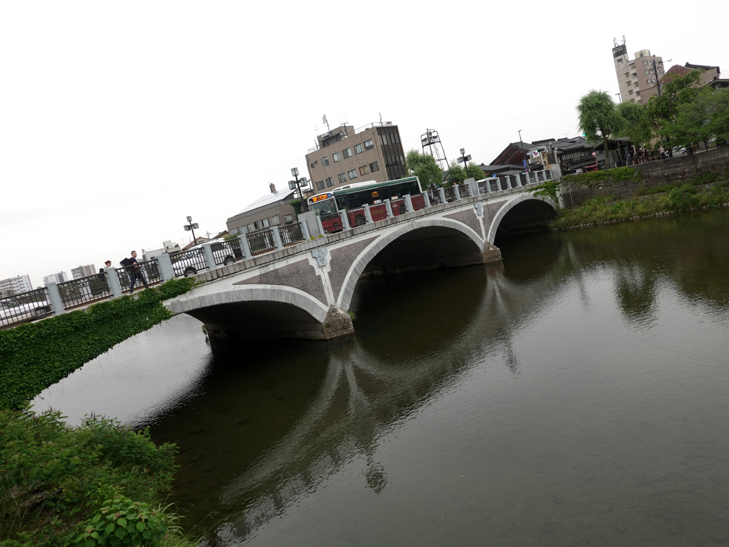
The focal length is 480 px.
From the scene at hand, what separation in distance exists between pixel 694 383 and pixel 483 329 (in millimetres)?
7890

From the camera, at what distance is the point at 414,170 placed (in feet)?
170

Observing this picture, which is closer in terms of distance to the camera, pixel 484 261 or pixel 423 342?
pixel 423 342

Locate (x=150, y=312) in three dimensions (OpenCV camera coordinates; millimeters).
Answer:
(-6359, 1164, 14141)

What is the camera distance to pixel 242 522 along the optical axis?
8789mm

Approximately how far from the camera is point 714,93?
3069 cm

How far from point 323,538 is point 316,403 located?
6255 millimetres

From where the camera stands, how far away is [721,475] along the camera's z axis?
722cm

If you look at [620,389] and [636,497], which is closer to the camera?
[636,497]

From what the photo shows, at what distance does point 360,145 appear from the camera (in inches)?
2395

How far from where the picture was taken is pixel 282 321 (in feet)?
70.9

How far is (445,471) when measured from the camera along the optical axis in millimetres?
8945

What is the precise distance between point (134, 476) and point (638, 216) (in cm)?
3605

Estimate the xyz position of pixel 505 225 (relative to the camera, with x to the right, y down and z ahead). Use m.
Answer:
(13.00, -4.47, 44.03)

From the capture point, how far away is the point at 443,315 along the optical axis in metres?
20.3

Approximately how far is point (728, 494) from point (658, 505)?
957 mm

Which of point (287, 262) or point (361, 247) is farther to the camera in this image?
point (361, 247)

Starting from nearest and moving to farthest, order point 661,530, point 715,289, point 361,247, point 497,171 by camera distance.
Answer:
point 661,530 → point 715,289 → point 361,247 → point 497,171

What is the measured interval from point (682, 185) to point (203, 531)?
3699 centimetres

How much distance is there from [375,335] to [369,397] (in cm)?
611

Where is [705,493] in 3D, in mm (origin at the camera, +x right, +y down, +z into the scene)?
(4964, 3201, 6941)

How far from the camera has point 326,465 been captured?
404 inches

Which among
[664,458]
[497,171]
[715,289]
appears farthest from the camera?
[497,171]
